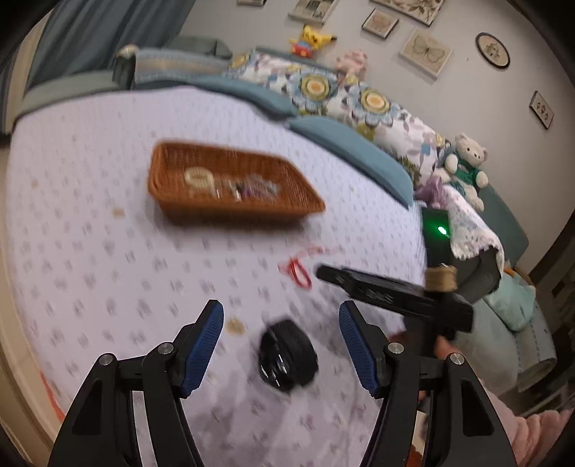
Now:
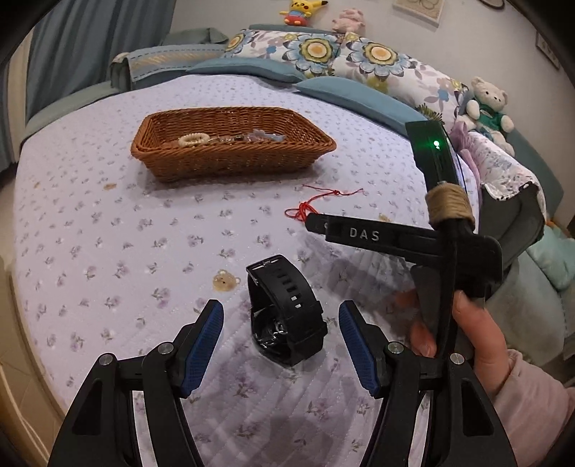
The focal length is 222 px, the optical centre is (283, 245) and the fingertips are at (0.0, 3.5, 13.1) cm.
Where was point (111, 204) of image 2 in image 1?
[122, 233]
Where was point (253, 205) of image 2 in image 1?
[252, 257]
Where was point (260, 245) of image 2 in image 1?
[260, 296]
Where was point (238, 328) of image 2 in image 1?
[246, 363]
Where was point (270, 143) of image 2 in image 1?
[268, 201]
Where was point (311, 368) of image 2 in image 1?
[307, 396]
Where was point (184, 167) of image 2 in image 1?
[193, 212]
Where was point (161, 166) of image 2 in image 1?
[174, 210]
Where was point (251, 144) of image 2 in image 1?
[253, 201]
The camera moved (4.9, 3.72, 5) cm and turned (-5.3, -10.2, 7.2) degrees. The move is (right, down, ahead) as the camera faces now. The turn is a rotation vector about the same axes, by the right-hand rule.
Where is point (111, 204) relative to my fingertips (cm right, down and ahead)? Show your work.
In image 1: (122, 233)
Lens distortion: too large to triangulate
Estimated depth ≈ 21.1 cm
Right of the camera ≈ -21.3 cm
Down from the camera ≈ -5.1 cm
From the fingertips = (right, down, depth) - fingertips = (-21.3, -5.1, 21.1) - (0.0, 3.5, 13.1) = (-21.3, -8.6, 8.0) cm
Between the fingers? no
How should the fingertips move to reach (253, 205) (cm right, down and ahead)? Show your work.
In image 1: (252, 257)
Lens distortion: small
Without the rotation = (252, 257) rotated by (5.3, 10.2, -7.2) degrees = (292, 238)
Parallax in x = 292 - 253 = 39 px
Pixels from centre = 292 - 283 = 9 px
Depth = (focal length × move right - pixels from centre × move ahead) / parallax = (222 × 4.9 - 9 × 5) / 39 = (1087.8 - 45) / 39 = 1042.8 / 39 = 26.7 cm
Right of the camera = (x - centre x) × depth / focal length = (253 - 283) × 26.7 / 222 = -3.6 cm
Down from the camera = (y - centre y) × depth / focal length = (205 - 245) × 26.7 / 222 = -4.8 cm
From the fingertips = (right, down, depth) - fingertips = (-3.6, -4.8, 26.7) - (0.0, 3.5, 13.1) = (-3.6, -8.3, 13.6) cm
Between the fingers? no
